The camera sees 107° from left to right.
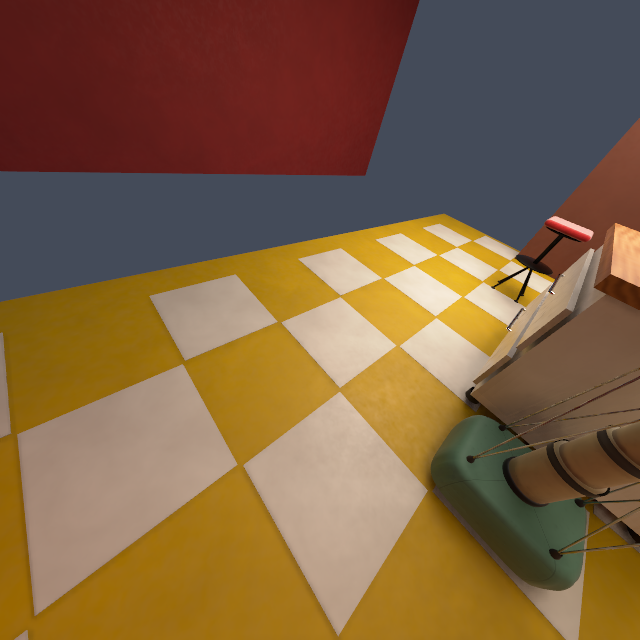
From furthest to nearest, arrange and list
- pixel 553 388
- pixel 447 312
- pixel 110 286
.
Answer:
pixel 447 312 → pixel 110 286 → pixel 553 388

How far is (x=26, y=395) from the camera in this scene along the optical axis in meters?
0.99

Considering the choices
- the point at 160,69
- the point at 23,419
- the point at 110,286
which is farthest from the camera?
the point at 160,69

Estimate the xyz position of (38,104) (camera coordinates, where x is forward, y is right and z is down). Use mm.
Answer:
(2070, -2469, -1890)

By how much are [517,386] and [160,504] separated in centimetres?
165.2

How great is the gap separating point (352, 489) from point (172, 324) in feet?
4.21

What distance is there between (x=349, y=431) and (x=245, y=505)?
0.53 m

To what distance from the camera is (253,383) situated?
124.8cm

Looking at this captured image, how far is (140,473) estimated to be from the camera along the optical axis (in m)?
0.89

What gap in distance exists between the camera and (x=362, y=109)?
13.666ft

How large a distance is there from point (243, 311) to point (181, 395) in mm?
640

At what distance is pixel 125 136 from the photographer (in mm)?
2528

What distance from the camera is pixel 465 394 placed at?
57.98 inches

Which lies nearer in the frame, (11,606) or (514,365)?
(11,606)

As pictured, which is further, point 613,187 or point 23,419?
point 613,187

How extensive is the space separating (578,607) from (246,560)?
126.1 centimetres

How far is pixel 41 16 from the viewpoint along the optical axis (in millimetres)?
1836

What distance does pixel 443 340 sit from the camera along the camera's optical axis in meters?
1.83

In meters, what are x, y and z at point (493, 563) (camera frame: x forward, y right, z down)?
(0.936, 0.688, 0.965)

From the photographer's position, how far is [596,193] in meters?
2.77

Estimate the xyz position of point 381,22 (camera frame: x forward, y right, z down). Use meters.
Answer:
(3.458, 0.901, -4.360)

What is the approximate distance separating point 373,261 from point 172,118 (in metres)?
2.79
